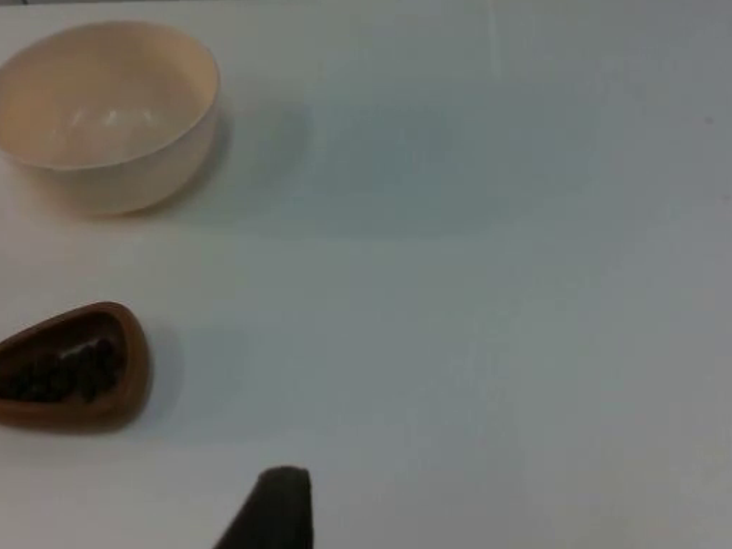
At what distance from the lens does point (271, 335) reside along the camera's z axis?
49.1cm

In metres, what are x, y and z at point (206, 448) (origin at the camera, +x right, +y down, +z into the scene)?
(-0.082, 0.090, 0.445)

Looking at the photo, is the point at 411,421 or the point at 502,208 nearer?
the point at 411,421

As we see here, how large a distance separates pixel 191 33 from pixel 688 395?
0.465 metres

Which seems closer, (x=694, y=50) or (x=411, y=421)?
(x=411, y=421)

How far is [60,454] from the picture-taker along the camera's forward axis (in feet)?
1.464

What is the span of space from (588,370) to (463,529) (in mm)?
116

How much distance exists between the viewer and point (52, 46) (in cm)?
56.9

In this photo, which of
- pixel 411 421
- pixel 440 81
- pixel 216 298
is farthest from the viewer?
pixel 440 81

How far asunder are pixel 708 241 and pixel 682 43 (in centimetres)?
20.4

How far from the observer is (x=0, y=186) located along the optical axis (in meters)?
0.584

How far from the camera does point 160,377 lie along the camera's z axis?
1.560 ft

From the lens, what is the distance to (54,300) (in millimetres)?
515

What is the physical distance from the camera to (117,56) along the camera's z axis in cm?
58.5

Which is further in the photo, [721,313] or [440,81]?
[440,81]

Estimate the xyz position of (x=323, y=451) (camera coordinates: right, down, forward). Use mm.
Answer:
(-22, 90, 441)

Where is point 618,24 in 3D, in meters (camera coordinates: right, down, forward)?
(0.193, -0.191, 0.679)

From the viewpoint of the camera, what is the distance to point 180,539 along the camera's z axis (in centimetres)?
41.3

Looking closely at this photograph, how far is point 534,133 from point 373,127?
110 millimetres

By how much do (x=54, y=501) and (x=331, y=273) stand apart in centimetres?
19.8

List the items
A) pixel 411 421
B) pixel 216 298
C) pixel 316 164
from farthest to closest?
pixel 316 164 > pixel 216 298 > pixel 411 421

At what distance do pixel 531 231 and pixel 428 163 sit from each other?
0.089 meters

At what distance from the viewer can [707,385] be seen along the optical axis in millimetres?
459
